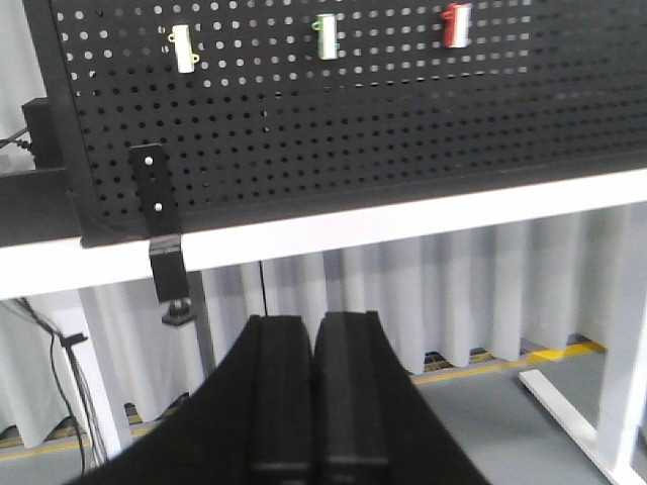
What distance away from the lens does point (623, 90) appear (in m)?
0.556

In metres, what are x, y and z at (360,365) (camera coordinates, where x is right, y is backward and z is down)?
(0.009, -0.096, 0.028)

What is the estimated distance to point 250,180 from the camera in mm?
504

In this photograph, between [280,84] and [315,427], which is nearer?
[315,427]

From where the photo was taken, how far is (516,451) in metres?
1.263

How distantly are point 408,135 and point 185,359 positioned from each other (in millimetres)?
1015

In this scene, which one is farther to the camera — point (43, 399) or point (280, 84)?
point (43, 399)

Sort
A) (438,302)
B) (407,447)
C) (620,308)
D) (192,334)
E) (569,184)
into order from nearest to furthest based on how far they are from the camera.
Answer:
(407,447), (569,184), (620,308), (192,334), (438,302)

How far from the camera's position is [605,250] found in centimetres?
149.5

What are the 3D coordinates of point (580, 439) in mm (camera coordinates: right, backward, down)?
(669, -1250, 543)

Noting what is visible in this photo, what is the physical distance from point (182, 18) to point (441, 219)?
12.73 inches

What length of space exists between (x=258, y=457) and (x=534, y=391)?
61.44 inches

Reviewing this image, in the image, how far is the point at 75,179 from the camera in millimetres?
468

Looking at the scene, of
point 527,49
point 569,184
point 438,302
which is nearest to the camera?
point 527,49

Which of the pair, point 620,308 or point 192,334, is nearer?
point 620,308

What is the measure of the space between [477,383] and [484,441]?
0.717 ft

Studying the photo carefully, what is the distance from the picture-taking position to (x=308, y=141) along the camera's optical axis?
0.502m

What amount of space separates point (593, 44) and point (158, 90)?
0.449 metres

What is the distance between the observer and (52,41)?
42.7cm

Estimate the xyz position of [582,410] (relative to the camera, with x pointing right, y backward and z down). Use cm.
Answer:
(74.3, -138.0, 52.1)

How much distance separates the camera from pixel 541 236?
1.488 metres

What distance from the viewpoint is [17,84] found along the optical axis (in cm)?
111.6

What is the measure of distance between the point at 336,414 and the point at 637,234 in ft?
3.556
